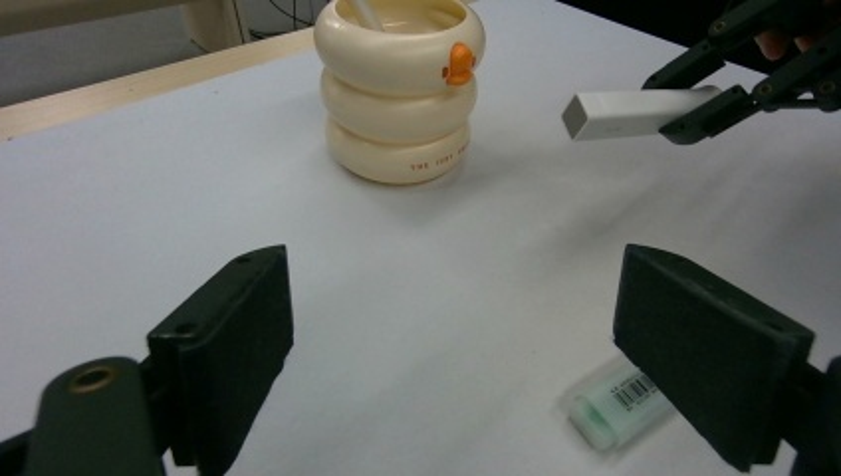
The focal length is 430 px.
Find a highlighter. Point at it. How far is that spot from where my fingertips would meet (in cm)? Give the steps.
Where the fingertips would meet: at (457, 267), depth ≈ 11.4 cm
Highlighter: at (621, 407), depth ≈ 18.0 cm
Ahead = object depth − fingertip depth = 18.0 − 11.4 = 6.6 cm
Right of the fingertips ≈ 7.5 cm
Down from the fingertips ≈ 6.4 cm
Distance = √(ahead² + right² + down²) = √(6.6² + 7.5² + 6.4²) = 11.9 cm
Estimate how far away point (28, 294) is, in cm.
21.9
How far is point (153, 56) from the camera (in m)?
1.817
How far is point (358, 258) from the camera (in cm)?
24.9
